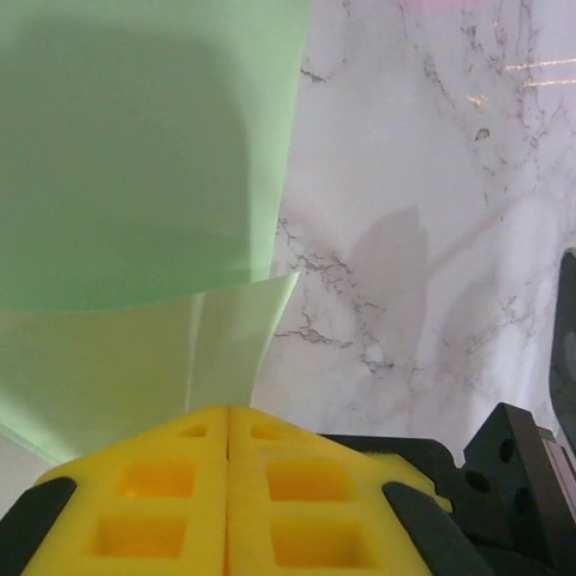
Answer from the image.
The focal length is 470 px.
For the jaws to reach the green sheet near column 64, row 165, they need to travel 3.0 centimeters to the left, 5.0 centimeters up and 1.5 centimeters forward.
